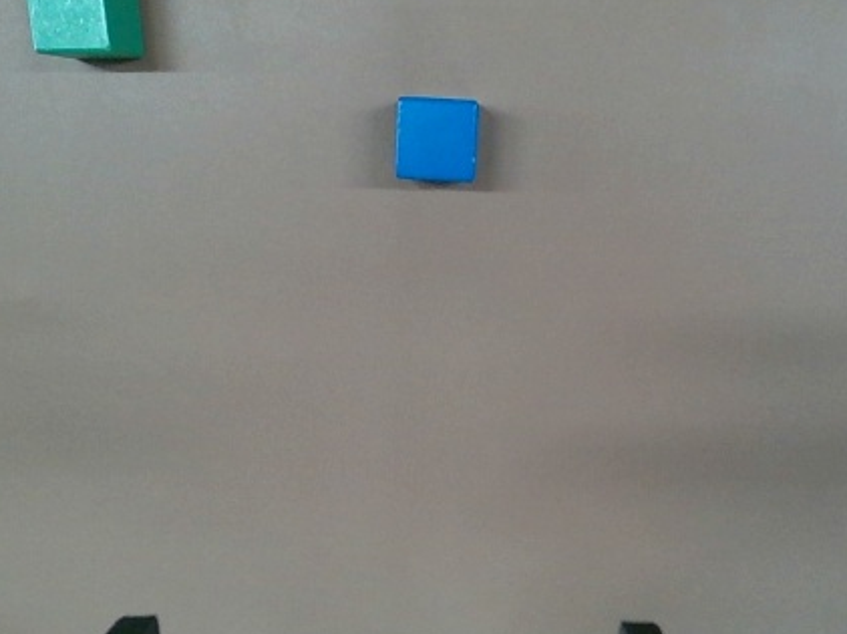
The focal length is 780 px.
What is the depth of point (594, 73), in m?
0.510
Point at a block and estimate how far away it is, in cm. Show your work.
Position in the image: (85, 7)
Edge pixels: (29, 12), (139, 12)
Size in pixels = 139 - 29 = 110 px
Real size ≈ 6.4 cm
Distance = focal length * real size / size in pixels = 780 * 6.4 / 110 = 45.4 cm
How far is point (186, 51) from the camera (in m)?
0.515
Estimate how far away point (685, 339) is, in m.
0.557
